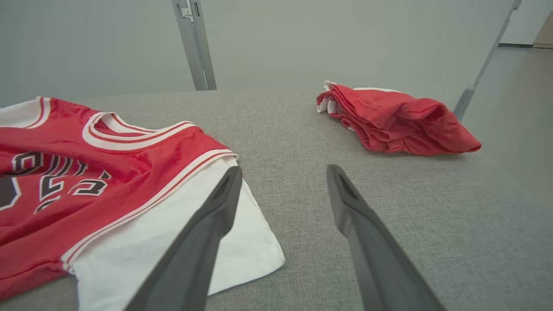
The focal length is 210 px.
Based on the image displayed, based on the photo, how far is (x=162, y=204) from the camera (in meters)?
0.182

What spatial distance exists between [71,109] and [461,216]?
476mm

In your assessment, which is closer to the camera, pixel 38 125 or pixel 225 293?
pixel 225 293

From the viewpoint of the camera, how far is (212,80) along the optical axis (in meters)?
0.673

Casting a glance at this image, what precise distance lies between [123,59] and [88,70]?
11.8cm

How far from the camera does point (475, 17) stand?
0.623 m

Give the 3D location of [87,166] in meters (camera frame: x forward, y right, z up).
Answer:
(0.221, -0.200, -0.013)

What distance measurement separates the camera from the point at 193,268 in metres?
0.063

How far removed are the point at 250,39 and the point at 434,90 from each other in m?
0.698

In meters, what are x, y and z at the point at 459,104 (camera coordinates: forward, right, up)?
(0.833, 0.747, 0.203)

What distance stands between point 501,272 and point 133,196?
309mm

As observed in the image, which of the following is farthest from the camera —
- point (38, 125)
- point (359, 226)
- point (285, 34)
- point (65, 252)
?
point (285, 34)

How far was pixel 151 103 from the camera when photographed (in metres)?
0.359

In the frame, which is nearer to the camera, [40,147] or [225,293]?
[225,293]

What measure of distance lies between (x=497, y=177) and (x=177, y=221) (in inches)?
13.62

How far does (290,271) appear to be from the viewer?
159 millimetres

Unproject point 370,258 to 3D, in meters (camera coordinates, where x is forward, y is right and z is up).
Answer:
(0.066, 0.030, -0.032)

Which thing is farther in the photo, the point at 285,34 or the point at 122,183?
the point at 285,34

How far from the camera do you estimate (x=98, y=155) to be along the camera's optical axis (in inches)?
8.40

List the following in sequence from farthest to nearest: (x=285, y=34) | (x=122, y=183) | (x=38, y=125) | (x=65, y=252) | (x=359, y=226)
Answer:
(x=285, y=34) → (x=38, y=125) → (x=122, y=183) → (x=65, y=252) → (x=359, y=226)

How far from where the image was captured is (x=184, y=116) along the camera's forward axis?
320 mm

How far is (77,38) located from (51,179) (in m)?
0.609

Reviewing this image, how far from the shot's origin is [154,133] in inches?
9.89
